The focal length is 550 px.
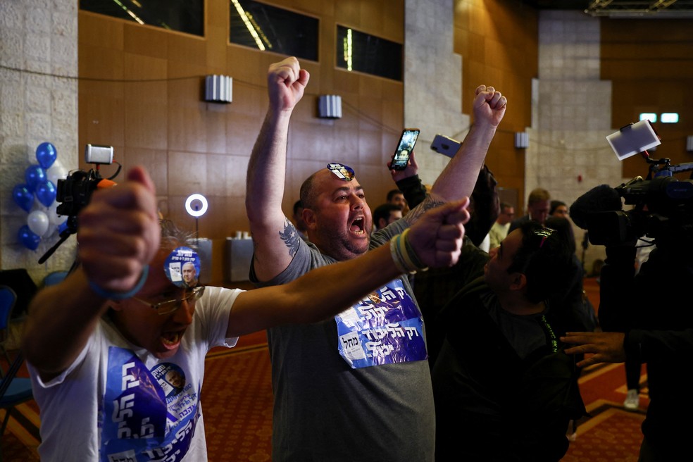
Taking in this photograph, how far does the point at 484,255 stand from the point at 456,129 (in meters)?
8.84

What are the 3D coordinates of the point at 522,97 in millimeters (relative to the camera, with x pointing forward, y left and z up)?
(12359, -3962, 2997)

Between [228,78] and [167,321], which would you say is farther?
[228,78]

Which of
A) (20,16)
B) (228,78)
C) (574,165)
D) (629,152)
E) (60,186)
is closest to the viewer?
(629,152)

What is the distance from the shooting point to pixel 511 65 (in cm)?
1212

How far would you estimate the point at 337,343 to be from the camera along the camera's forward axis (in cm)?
154

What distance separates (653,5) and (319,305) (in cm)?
1310

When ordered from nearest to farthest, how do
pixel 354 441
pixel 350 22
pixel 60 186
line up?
pixel 354 441
pixel 60 186
pixel 350 22

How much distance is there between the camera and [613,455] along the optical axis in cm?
331

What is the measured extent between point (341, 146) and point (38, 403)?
806 centimetres

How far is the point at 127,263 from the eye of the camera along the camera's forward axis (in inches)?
26.9

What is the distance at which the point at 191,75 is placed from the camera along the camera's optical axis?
7.30 m

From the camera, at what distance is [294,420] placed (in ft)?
5.11

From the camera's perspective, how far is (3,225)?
580 cm

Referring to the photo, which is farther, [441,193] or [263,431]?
[263,431]

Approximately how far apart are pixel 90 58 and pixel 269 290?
6.20 metres

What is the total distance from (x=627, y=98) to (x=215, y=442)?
40.5 feet

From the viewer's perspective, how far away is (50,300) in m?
0.88

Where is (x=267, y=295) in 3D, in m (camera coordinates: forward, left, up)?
(1.26, 0.18, -0.15)

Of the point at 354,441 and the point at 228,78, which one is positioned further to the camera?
the point at 228,78

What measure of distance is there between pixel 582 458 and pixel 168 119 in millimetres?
6009

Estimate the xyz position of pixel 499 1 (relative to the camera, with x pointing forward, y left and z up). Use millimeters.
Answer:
(11797, -3283, 4913)

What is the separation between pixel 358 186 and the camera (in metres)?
1.82
